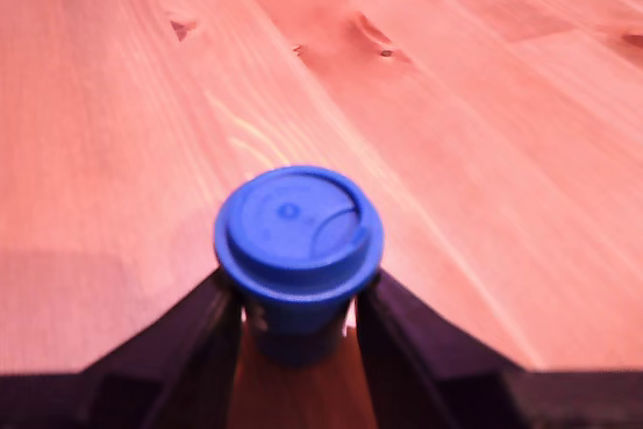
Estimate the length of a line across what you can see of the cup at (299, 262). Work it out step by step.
Actual size ~ 3.2 cm
Edge pixels: (239, 290), (381, 226)
Size in pixels = sqrt((381 - 239)**2 + (290 - 226)**2) = 156 px
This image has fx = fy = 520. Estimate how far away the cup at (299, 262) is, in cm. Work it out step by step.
Distance from the camera = focal length * actual size / size in pixels = 520 * 3.2 / 156 = 10.7 cm
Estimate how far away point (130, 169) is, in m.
0.179
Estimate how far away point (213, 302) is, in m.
0.102
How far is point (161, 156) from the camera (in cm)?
18.5
